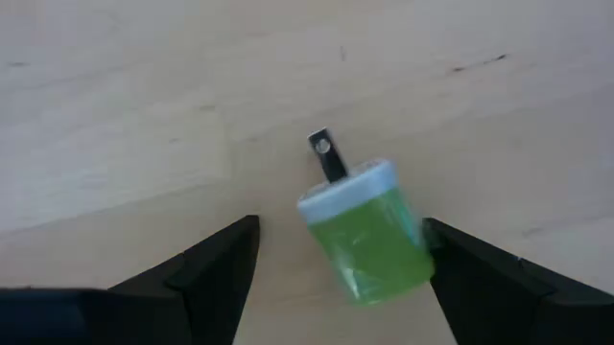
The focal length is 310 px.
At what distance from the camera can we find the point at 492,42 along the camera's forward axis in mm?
113

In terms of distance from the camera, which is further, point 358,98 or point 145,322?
point 358,98

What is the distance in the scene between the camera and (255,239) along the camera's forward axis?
101 mm

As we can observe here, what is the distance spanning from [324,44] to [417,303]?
3.95 inches

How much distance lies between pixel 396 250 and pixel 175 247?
0.248ft

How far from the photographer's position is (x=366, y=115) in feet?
0.37

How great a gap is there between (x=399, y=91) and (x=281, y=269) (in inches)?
3.03

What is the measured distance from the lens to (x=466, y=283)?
7.9 cm

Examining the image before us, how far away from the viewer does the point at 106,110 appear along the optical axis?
0.11 metres

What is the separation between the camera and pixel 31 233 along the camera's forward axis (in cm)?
10.6

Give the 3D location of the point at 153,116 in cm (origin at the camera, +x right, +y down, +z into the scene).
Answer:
(-5.5, -2.1, 10.7)

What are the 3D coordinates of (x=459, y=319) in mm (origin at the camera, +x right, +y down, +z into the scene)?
(40, 39, 83)

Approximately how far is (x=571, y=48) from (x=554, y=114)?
0.083ft

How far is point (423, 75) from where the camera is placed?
4.42 inches

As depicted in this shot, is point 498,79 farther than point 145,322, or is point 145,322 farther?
point 498,79

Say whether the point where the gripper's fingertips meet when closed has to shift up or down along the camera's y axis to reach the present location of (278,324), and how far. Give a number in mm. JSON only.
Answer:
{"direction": "down", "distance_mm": 35}

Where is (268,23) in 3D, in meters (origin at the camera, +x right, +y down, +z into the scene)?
(-0.015, -0.054, 0.109)

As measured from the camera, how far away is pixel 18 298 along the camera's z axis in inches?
1.38

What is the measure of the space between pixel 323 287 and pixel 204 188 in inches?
2.19

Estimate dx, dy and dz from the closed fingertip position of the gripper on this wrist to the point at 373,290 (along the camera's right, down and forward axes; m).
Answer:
(0.008, 0.013, -0.024)

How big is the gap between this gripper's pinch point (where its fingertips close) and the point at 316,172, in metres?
0.02

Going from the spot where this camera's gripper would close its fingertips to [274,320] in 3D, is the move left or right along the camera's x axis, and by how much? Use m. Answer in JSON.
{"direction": "left", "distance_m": 0.023}

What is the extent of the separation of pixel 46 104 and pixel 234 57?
0.07 meters

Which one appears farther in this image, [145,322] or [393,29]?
[393,29]

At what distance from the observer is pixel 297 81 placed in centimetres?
11.0
